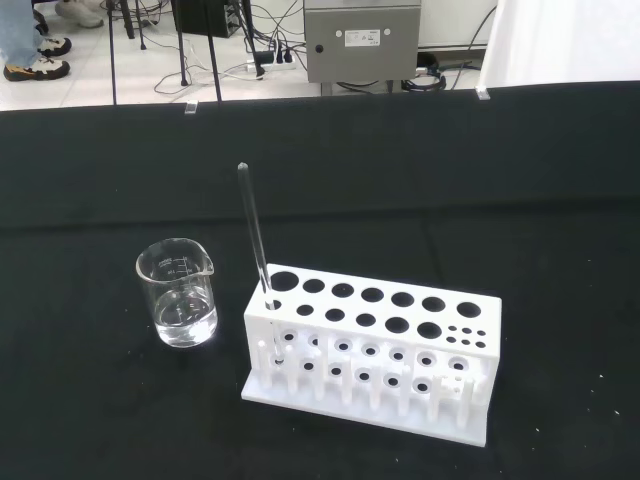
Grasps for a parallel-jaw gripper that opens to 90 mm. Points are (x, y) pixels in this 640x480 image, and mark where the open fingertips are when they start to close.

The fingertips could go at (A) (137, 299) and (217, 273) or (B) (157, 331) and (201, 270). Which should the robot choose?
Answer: A

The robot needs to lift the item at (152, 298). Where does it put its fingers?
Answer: [[131, 292], [221, 270]]

